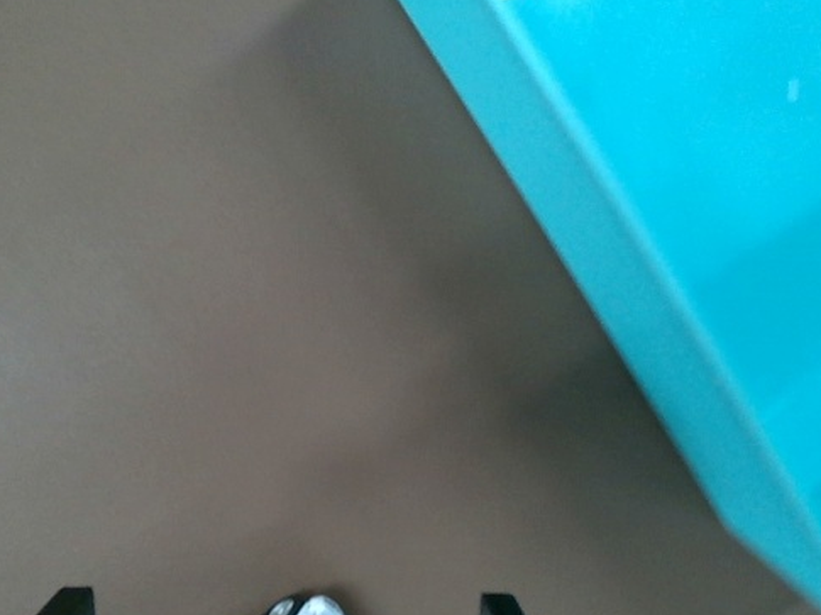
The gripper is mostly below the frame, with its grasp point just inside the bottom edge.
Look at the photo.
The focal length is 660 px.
### Lateral shift needed to align the end effector with the turquoise bin at pixel <672, 105>?
(A) left: 14.8 centimetres (B) right: 14.8 centimetres
(B) right: 14.8 centimetres

### How far past the fingertips, in the pointing direction, is the turquoise bin at pixel <672, 105>?
(A) 3.3 centimetres (B) 11.5 centimetres (C) 6.2 centimetres
(B) 11.5 centimetres

### To point directly at the turquoise bin at pixel <672, 105>, which way does the arm need to shift in the wrist camera view, upward or downward?
(A) down (B) up
(B) up

